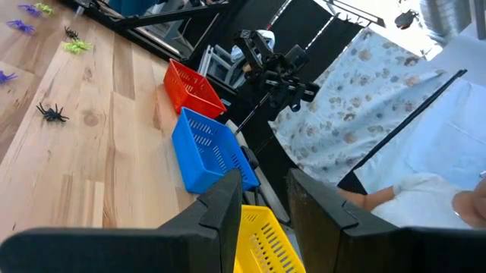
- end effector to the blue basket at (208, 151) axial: 348 mm
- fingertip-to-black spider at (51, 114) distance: 316 mm
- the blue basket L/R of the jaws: left
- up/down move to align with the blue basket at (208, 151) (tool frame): 132 mm down
